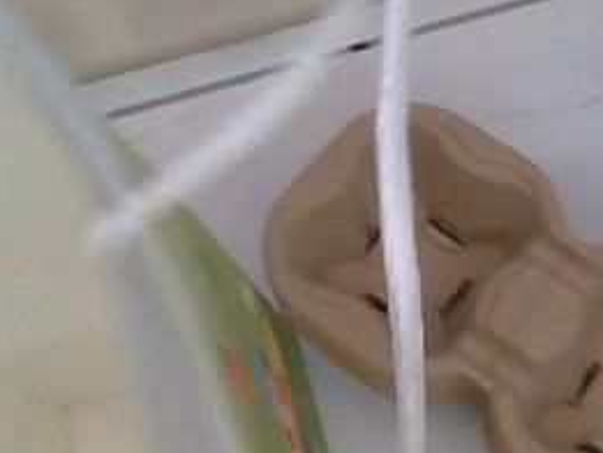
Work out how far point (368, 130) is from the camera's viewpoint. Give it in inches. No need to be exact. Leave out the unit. 15
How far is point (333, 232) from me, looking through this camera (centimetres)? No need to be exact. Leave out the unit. 38
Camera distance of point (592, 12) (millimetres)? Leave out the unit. 479
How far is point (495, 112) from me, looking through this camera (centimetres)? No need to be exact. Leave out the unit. 46
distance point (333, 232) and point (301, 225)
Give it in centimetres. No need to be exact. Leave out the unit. 2
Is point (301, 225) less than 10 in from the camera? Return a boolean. False
